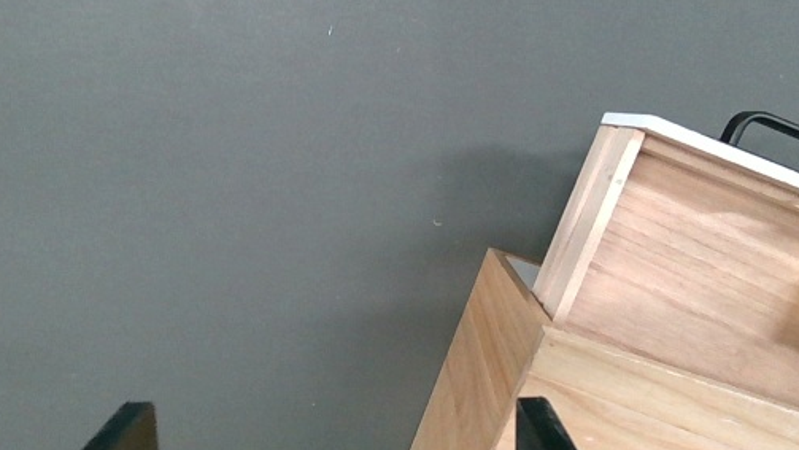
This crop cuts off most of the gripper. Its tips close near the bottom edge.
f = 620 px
Need to know: does aligning with the black bar handle require a leftward move of the jaws? Answer: No
Project the fingertip-to-black bar handle vector onto the approach axis: how long is it? Answer: About 10.6 in, forward only.
What's the gripper-frame vertical offset between the gripper's line and the black bar handle? Answer: Roughly 4.0 in up.
